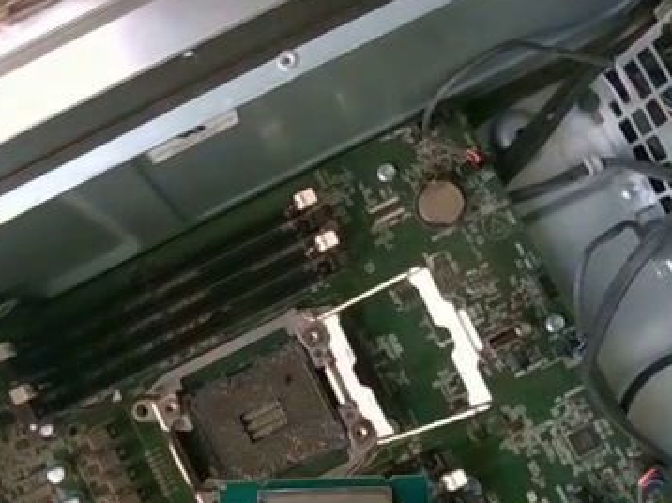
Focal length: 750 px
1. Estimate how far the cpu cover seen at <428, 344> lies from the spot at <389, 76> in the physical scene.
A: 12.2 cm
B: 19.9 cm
A
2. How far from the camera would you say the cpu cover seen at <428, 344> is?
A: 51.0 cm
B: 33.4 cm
B
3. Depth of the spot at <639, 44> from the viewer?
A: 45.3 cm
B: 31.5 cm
B
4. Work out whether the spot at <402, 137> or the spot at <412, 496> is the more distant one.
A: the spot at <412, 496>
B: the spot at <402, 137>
B
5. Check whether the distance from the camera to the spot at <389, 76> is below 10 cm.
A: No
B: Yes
A
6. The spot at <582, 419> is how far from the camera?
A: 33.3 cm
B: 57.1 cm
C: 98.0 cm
A
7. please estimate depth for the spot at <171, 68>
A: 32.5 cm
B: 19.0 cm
B
